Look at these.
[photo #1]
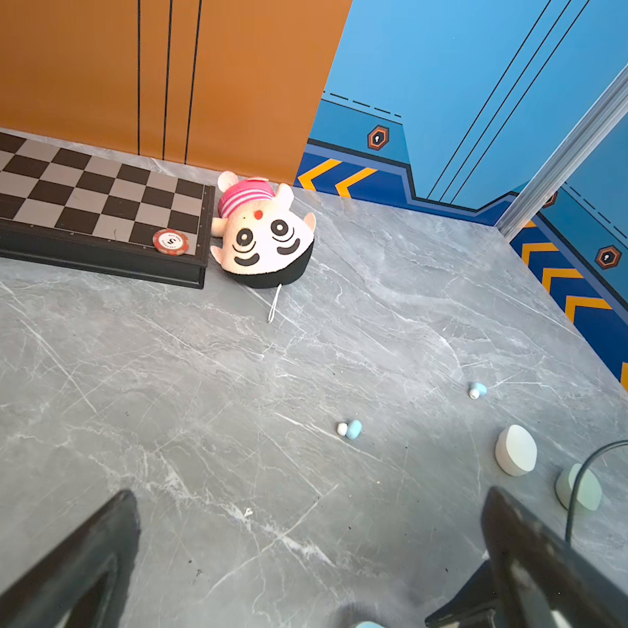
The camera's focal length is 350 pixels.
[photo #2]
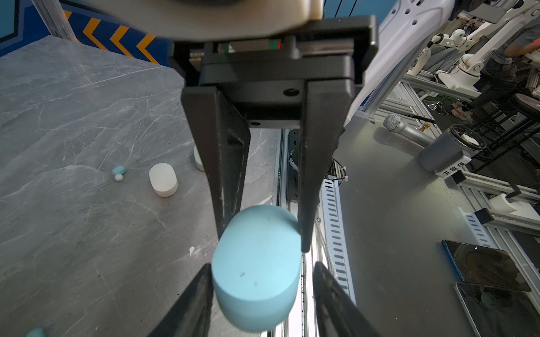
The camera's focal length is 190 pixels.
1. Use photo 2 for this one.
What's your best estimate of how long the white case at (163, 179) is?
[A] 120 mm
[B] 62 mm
B
